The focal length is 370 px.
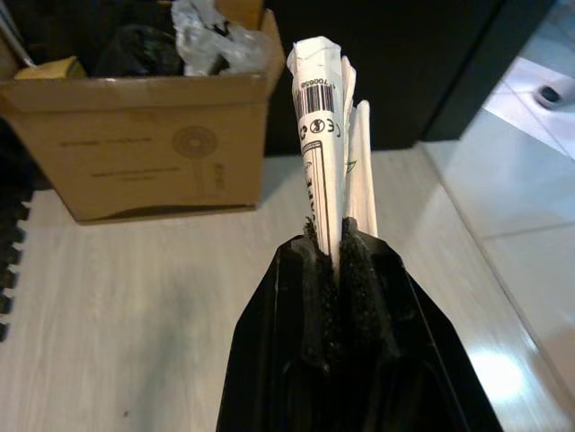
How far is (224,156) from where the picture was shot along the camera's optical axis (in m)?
0.721

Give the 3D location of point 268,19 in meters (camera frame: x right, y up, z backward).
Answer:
(-0.037, 0.363, -0.682)

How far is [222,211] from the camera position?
2.836ft

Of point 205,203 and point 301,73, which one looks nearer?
point 301,73

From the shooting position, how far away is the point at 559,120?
125.6cm

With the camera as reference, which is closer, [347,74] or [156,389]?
[347,74]

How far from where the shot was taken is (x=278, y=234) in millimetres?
849

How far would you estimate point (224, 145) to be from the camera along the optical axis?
69.8 cm

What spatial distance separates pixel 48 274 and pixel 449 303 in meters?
0.863

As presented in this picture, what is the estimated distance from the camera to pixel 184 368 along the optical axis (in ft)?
2.195

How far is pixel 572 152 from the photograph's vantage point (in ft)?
3.783

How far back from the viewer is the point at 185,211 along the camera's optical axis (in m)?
0.850

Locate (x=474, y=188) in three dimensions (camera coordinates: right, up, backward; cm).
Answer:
(52.3, 6.5, -100.8)

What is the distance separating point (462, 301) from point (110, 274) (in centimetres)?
77.2

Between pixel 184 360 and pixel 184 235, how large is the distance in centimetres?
27.0

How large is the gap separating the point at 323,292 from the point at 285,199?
2.739ft

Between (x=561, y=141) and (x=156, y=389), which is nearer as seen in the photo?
(x=156, y=389)

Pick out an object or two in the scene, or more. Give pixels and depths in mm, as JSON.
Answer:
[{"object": "stiffer paper wrapper", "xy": [316, 126], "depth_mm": 106}]
